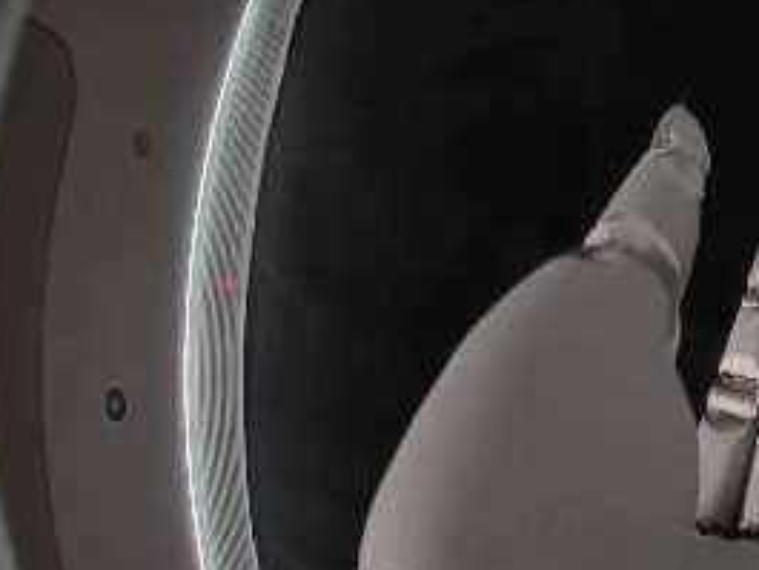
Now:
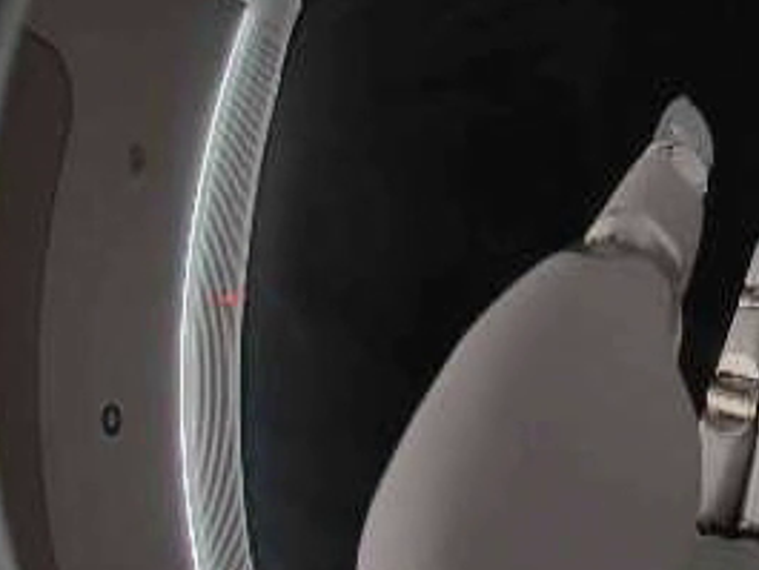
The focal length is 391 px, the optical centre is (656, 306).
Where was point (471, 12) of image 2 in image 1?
[476, 4]
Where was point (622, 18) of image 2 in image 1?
[627, 14]
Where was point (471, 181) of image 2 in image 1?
[474, 173]
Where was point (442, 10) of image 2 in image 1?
[447, 1]
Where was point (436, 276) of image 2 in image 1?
[439, 266]
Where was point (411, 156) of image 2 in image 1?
[414, 146]
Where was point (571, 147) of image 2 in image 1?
[574, 141]
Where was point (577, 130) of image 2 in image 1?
[580, 124]
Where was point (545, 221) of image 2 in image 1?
[547, 220]
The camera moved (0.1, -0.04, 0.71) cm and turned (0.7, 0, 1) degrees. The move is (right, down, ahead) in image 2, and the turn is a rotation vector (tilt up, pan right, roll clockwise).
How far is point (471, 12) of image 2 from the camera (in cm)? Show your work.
In image 1: (476, 4)
Lens distortion: too large to triangulate
Estimated depth ≈ 83.4 cm
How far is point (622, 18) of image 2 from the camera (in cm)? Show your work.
In image 1: (627, 14)
Lens distortion: too large to triangulate
Estimated depth ≈ 72.2 cm
